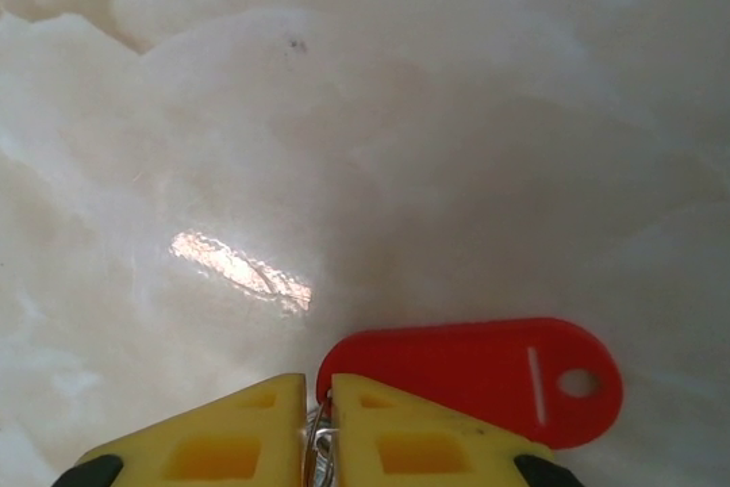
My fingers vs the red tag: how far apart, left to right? Right by 3cm
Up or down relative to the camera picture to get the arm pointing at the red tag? Up
